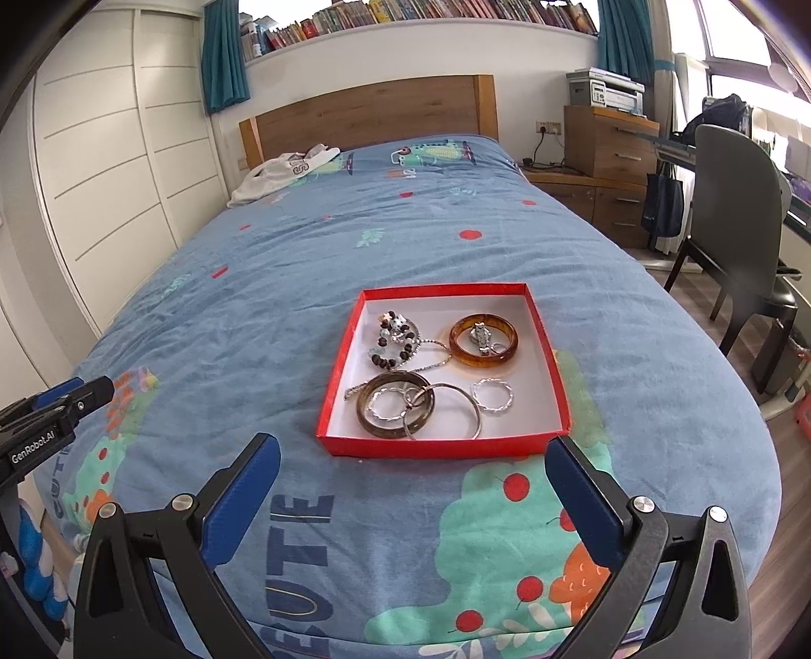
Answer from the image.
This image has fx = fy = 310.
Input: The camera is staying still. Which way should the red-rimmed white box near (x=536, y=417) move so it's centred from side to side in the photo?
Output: left
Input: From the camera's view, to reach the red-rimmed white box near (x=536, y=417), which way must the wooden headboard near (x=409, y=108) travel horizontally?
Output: right
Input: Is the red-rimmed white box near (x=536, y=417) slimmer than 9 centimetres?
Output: nope
